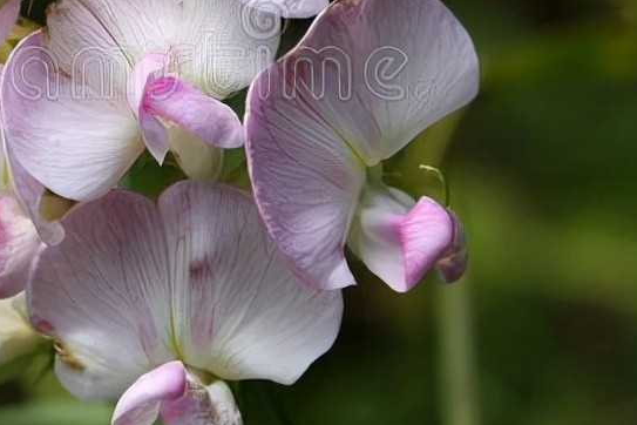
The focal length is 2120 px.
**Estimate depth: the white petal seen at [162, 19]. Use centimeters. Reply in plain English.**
The depth is 16 centimeters.

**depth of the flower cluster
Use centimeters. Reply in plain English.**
Around 15 centimeters.

